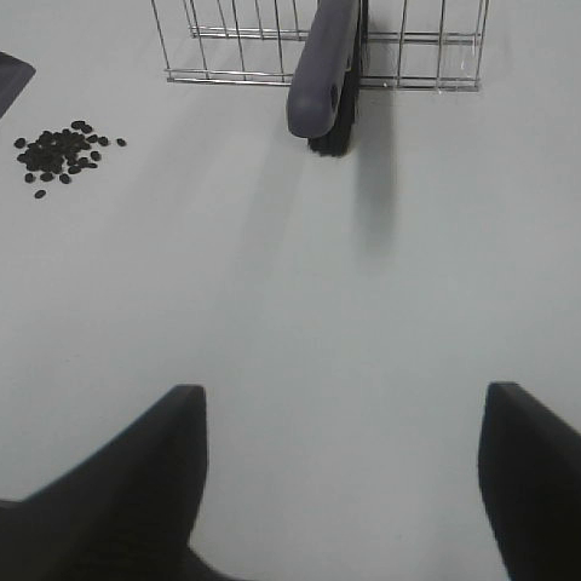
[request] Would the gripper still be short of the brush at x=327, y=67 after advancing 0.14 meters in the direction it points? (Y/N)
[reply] Y
